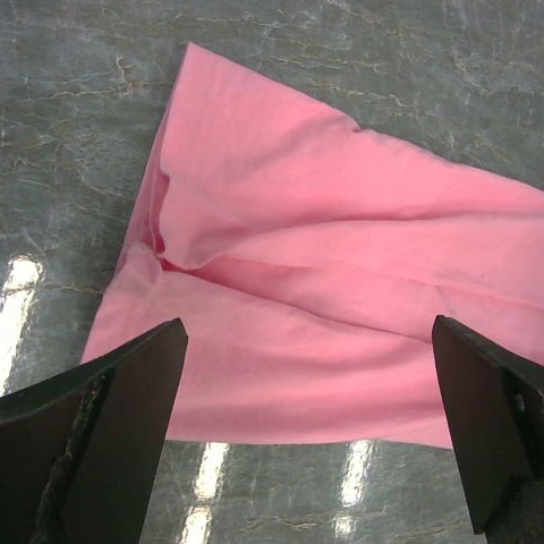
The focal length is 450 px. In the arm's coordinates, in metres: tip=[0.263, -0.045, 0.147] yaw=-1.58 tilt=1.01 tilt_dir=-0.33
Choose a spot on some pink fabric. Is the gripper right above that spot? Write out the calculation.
Pink fabric: pixel (307, 240)
Going straight down, the gripper lands at: (217, 316)
Gap right in the picture ≈ 0.055 m
Gap up in the picture ≈ 0.046 m
Picture right, in the arm's axes = (cos(yaw), sin(yaw)) = (cos(-1.58), sin(-1.58)) = (-0.009, -1.000)
Picture up, in the arm's axes = (-sin(yaw), cos(yaw)) = (1.000, -0.009)
Move = gap right × picture right + gap up × picture up = 0.055 × (-0.009, -1.000) + 0.046 × (1.000, -0.009) = (0.046, -0.055) m
Target = tip + move = (0.263, -0.045) + (0.046, -0.055) = (0.309, -0.100) m
Length of the move = √(0.046² + (-0.055)²) = 0.072 m
Lined up (within 0.02 m)? 0.072 ≥ 0.02, so no
